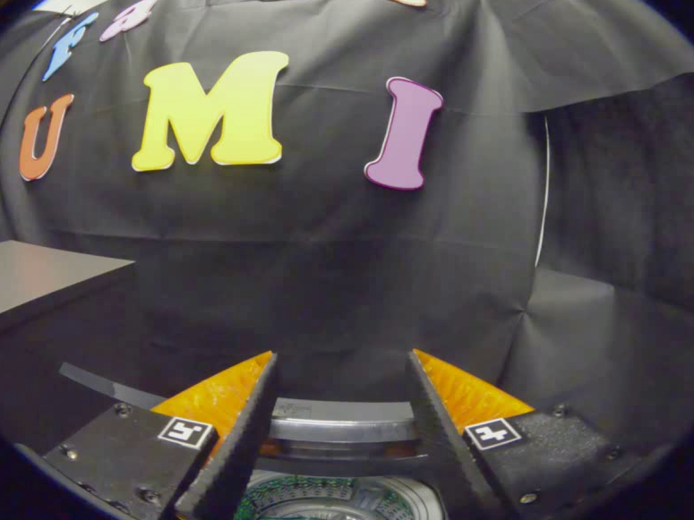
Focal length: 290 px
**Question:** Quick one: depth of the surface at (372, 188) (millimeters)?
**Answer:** 570 millimeters

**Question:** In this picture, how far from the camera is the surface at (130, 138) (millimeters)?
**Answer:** 462 millimeters

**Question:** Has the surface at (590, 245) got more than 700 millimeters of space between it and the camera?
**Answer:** no

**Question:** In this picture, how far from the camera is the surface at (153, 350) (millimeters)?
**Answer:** 587 millimeters

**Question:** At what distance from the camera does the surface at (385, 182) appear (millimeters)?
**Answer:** 567 millimeters

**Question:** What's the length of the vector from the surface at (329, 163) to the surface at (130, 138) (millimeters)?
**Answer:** 485 millimeters

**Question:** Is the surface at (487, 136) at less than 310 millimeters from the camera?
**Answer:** no

